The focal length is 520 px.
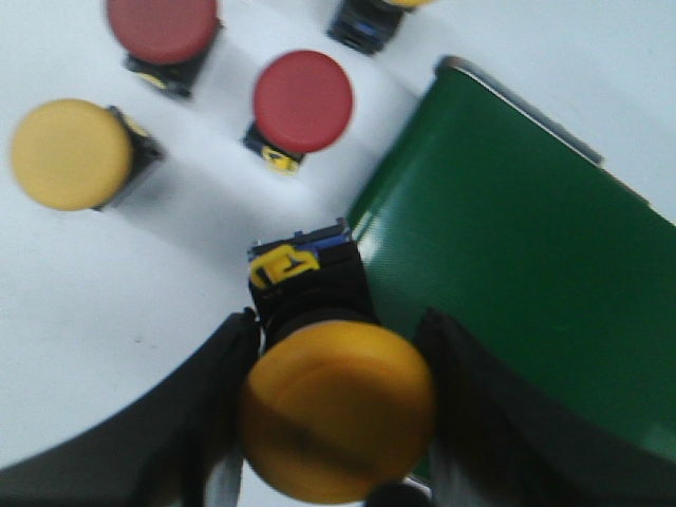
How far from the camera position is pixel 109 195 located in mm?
183

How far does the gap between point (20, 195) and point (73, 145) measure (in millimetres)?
90

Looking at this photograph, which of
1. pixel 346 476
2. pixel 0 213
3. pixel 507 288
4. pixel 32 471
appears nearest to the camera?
pixel 32 471

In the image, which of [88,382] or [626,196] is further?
[88,382]

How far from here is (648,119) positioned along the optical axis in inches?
11.87

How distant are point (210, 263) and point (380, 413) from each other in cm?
18.2

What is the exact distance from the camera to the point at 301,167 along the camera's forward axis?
0.874 feet

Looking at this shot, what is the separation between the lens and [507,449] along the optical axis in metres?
0.07

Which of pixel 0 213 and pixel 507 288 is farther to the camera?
pixel 0 213

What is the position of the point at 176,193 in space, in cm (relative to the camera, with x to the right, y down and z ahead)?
(-8.0, -1.8, 25.6)

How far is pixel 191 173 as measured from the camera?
0.26m

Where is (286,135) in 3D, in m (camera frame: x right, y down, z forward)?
(-0.019, -0.034, 0.189)

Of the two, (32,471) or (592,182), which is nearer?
(32,471)

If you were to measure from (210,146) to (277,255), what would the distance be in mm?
142

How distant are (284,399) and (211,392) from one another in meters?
0.01

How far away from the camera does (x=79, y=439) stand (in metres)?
0.07

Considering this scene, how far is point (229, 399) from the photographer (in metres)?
0.10

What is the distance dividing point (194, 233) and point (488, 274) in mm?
142

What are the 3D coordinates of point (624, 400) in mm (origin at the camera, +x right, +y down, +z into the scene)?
(127, 76, 232)

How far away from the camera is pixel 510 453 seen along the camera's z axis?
2.89 inches

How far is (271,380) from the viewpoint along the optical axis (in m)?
0.10

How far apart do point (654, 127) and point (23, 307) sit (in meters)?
0.35

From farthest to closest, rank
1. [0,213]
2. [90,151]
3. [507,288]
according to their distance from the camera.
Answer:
[0,213] → [507,288] → [90,151]
